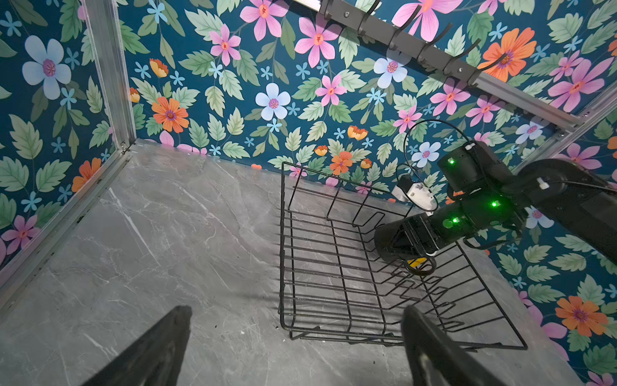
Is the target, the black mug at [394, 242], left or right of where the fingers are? Right
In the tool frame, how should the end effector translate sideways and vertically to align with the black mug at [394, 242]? 20.8 centimeters to the right and 19.4 centimeters down
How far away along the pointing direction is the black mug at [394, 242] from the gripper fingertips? 29.5 centimeters
